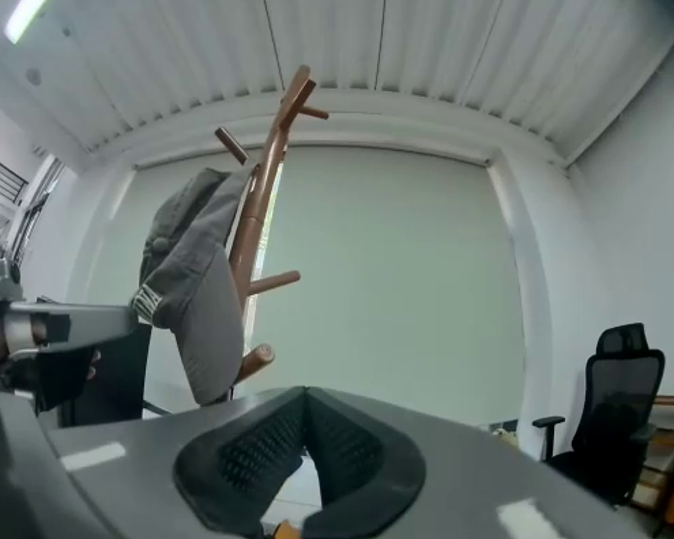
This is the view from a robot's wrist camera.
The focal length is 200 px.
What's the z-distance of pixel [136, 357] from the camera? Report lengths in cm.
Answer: Around 55.2 centimeters.
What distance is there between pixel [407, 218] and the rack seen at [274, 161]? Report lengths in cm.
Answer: Around 113.1 centimeters, point to point.
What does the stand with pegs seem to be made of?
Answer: Brown wood
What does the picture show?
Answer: A gripper's view of a room, with a grey cap by a brown peg stand in front of pale window blinds.
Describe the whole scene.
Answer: A wide-angle camera looks up in a white-walled room with a ribbed white ceiling and large pale blinds. A grey cap is by a brown peg stand on the left, and a black office chair stands on the right. Dark gripper jaws fill the bottom of the view, and part of another mechanical device shows at the left edge.
